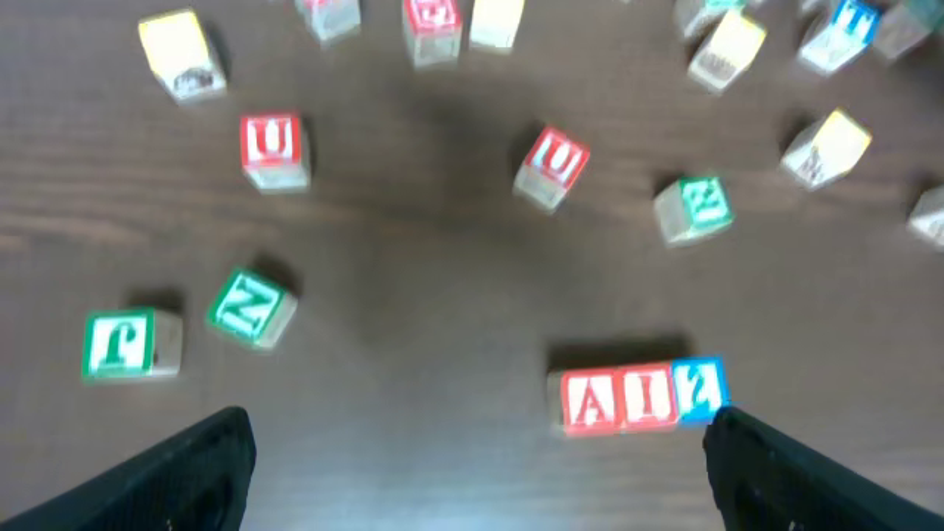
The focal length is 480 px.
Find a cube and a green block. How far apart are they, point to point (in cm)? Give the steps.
Cube: at (179, 49), depth ~ 25.8 cm
Green block: at (120, 331), depth ~ 22.3 cm
Gap in the image plane ~ 14.9 cm
Depth gap = 25.8 - 22.3 = 3.5 cm
Distance = sqrt(gap in the image plane**2 + depth gap**2) = sqrt(14.9**2 + 3.5**2) = 15.3 cm
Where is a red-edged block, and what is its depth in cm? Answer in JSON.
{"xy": [421, 34], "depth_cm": 28.0}
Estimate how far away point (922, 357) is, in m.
0.306
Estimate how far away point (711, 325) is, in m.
0.293
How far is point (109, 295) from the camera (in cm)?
25.4
